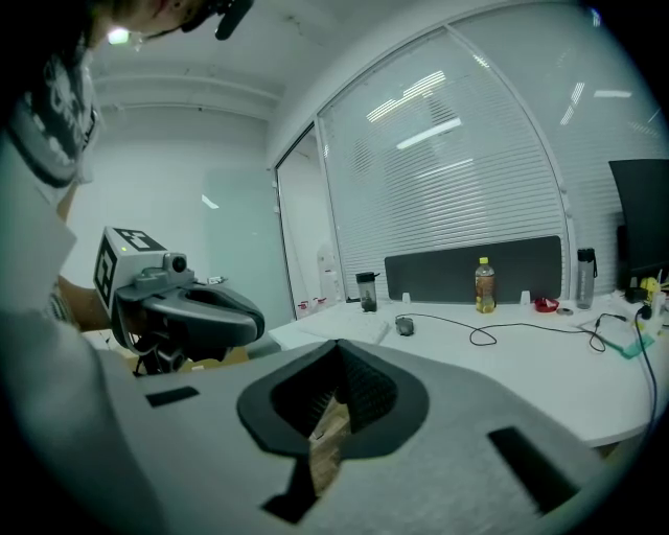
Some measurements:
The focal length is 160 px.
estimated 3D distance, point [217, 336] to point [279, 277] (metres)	1.81
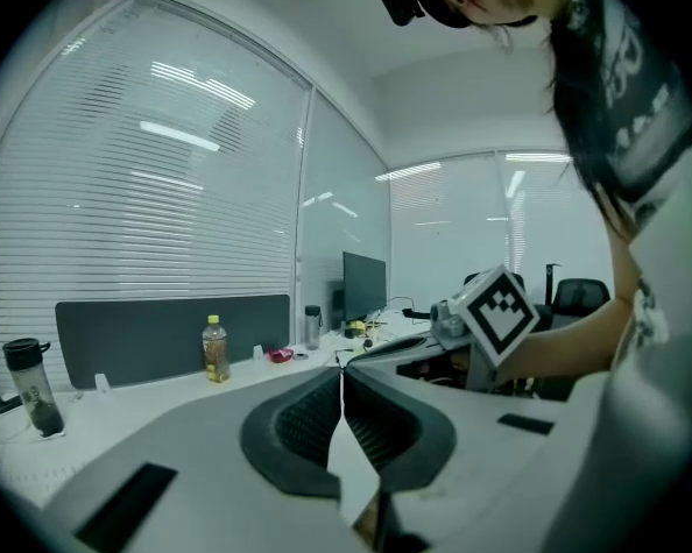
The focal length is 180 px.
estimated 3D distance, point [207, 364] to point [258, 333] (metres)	0.23
